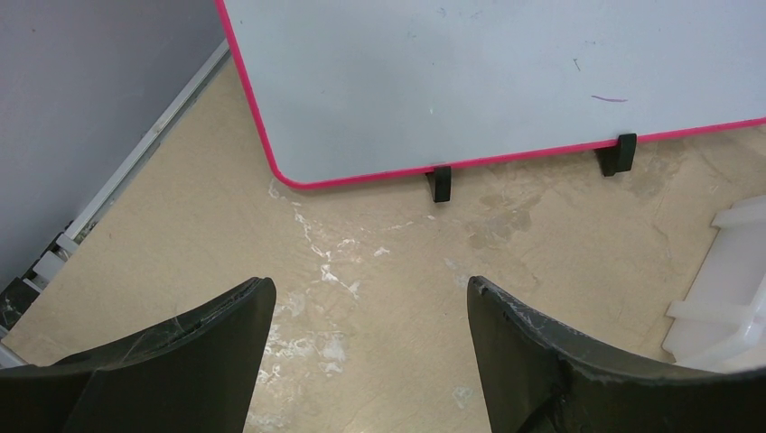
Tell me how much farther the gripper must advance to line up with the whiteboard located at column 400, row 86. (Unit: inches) 6.8
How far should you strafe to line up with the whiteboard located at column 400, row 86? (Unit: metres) 0.016 right
